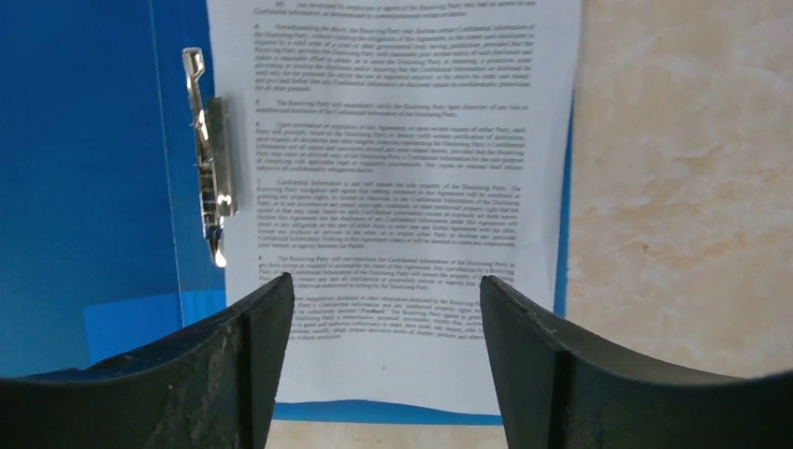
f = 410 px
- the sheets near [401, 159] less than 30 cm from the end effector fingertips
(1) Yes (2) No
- 1
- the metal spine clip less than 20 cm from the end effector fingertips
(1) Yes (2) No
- 1
